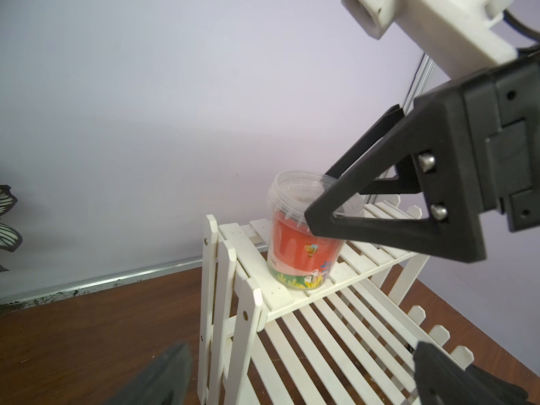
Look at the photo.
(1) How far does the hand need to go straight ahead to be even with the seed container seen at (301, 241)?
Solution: 6.5 cm
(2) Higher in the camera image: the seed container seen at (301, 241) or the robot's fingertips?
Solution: the seed container seen at (301, 241)
